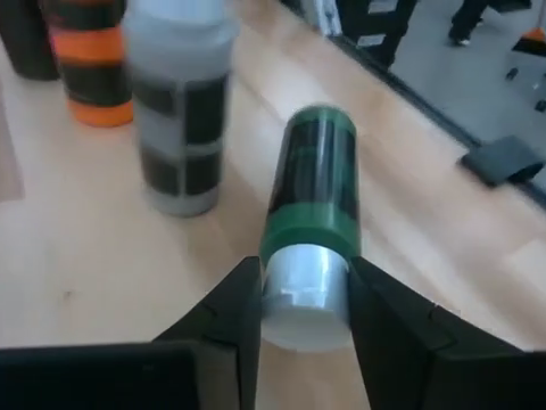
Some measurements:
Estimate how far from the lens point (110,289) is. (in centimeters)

About 13.0 centimetres from the camera.

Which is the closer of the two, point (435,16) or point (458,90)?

That would be point (458,90).

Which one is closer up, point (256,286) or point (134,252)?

Going with point (256,286).

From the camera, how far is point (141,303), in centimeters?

12.8 centimetres from the camera.

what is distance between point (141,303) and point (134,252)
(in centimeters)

approx 2.2 centimetres

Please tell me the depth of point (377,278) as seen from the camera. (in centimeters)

That's 8.9 centimetres.

